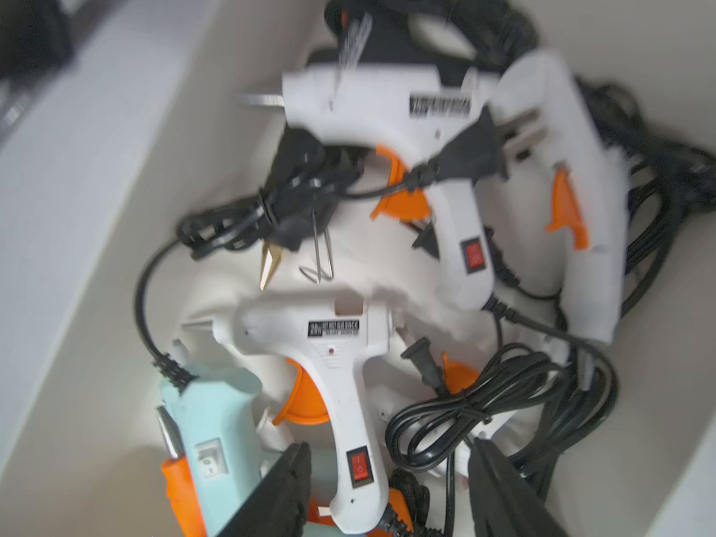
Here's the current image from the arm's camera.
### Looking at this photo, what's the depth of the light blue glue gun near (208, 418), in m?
0.141 metres

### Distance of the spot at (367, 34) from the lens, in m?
0.151 metres

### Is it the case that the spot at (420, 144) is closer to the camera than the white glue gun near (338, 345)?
yes

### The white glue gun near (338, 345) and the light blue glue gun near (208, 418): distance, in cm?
7.0 centimetres

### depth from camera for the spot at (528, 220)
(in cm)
19.4 centimetres

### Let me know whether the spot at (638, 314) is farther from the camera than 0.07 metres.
yes

